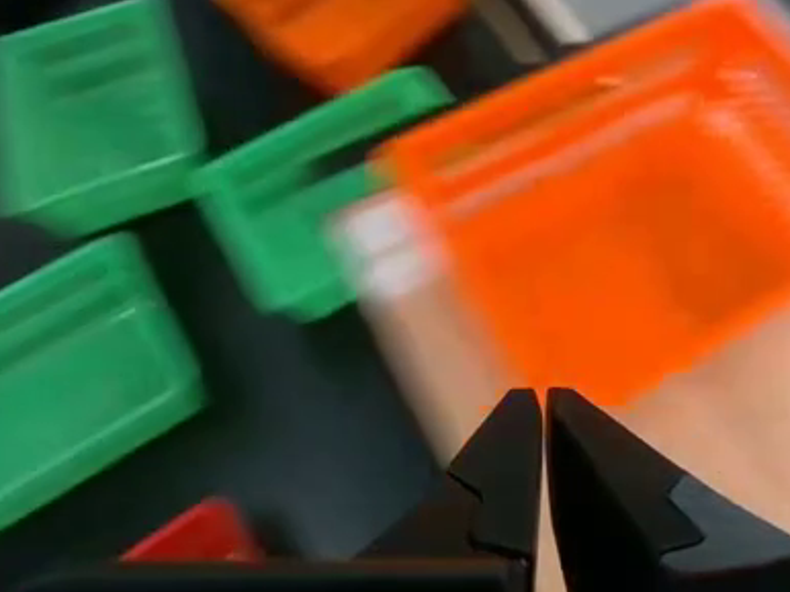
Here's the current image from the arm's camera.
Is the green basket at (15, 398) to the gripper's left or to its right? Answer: Left.
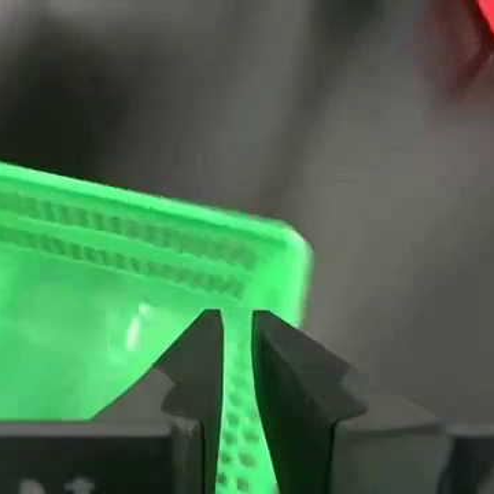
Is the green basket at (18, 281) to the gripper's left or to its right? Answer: Left.
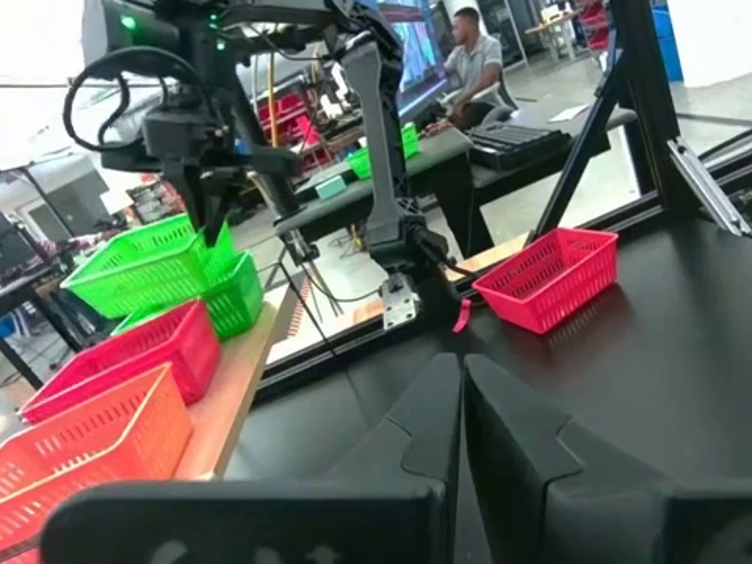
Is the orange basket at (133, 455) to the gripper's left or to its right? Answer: Left.
